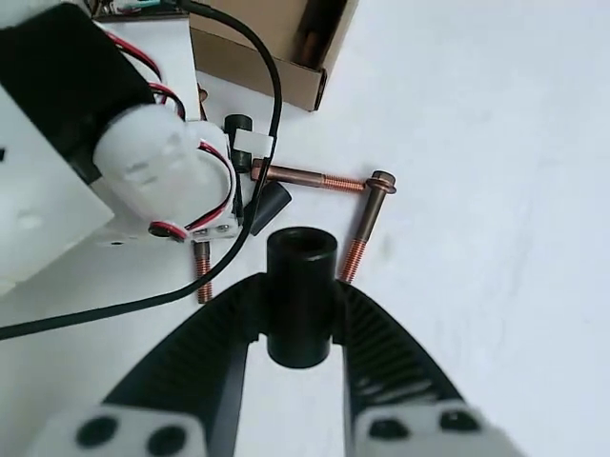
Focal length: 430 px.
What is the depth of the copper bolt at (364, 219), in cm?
26.3
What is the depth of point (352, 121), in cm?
28.4
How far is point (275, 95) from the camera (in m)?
0.270
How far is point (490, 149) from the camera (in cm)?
28.7
